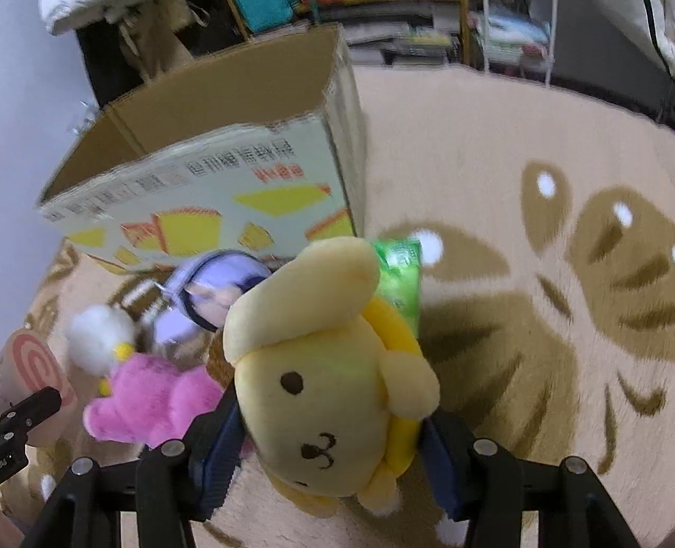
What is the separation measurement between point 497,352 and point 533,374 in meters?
0.03

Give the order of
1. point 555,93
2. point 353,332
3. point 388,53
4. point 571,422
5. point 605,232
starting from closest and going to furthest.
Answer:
1. point 353,332
2. point 571,422
3. point 605,232
4. point 555,93
5. point 388,53

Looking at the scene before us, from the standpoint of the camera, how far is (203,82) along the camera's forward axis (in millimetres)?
237

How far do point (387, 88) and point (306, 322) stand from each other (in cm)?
36.0

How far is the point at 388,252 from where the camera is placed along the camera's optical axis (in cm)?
18.4

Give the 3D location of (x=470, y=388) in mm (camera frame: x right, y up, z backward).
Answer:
(76, -64, -167)

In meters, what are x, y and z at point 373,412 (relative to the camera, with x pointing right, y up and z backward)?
(0.010, -0.035, -0.078)

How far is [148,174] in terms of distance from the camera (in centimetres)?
14.9

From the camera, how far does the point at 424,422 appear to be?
0.09m

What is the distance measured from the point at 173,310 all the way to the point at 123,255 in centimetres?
7.0

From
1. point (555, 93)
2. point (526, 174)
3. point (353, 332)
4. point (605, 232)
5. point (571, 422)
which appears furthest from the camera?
point (555, 93)

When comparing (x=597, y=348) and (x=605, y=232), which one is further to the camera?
(x=605, y=232)

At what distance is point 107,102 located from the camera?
76.3 centimetres

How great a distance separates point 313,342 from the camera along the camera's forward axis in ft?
0.25

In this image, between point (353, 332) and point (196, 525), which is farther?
point (196, 525)

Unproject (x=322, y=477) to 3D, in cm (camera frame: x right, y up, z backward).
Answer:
(-0.4, -6.2, -8.6)

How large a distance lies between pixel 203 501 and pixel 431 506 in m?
0.14

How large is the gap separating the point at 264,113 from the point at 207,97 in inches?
2.21

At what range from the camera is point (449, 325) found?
0.619 feet

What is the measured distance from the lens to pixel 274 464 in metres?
0.09

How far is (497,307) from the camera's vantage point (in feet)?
0.61

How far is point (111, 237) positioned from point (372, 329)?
22.5 centimetres
